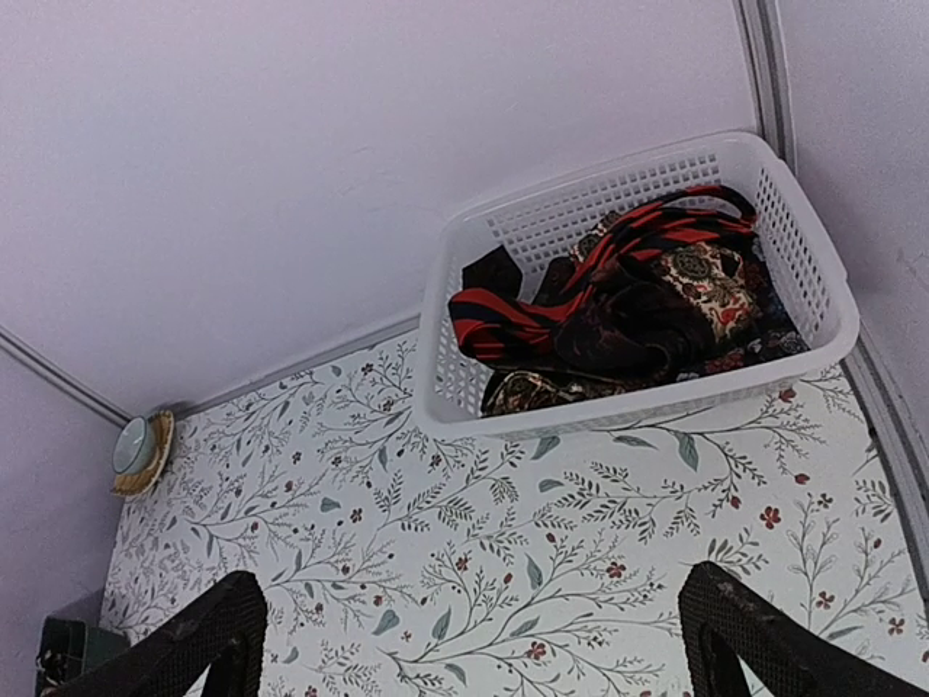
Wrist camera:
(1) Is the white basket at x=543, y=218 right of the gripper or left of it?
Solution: Going by the photo, right.
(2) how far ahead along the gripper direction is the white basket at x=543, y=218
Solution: 44 cm in the pointing direction.
